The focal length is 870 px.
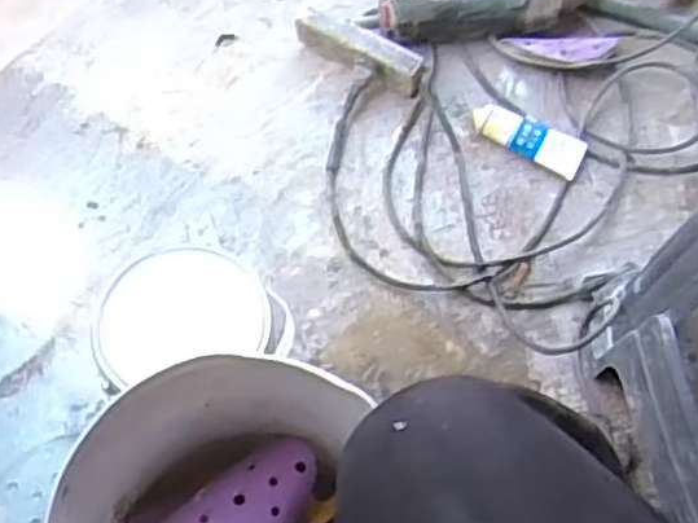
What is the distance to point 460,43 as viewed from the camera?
112.8 cm

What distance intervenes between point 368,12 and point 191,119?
0.280m

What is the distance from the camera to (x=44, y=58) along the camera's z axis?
111.0 cm

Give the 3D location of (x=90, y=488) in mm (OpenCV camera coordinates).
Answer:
(-189, 166, 635)

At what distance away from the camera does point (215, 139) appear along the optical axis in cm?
105.4

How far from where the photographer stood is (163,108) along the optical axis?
1077 mm

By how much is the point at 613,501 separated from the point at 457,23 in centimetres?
77.1

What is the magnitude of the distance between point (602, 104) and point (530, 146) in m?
0.129

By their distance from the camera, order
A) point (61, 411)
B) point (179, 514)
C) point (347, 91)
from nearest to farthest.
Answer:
1. point (179, 514)
2. point (61, 411)
3. point (347, 91)

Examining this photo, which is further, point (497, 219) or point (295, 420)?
point (497, 219)

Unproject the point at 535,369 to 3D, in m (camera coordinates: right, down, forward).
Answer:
(0.197, 0.114, 0.923)

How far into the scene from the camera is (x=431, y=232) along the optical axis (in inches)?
39.12

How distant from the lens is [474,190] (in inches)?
40.43

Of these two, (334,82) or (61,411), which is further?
(334,82)

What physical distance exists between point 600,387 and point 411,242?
10.10 inches

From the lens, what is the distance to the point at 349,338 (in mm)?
933

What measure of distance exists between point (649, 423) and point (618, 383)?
3.10 inches

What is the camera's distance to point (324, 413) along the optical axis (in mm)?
695

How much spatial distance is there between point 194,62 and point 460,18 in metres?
0.342

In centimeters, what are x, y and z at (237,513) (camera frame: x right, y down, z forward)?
(-9.3, 21.0, 72.6)

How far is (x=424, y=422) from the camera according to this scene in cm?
46.4

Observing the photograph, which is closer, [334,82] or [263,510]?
[263,510]

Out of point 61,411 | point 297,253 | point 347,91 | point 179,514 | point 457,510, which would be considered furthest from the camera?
point 347,91
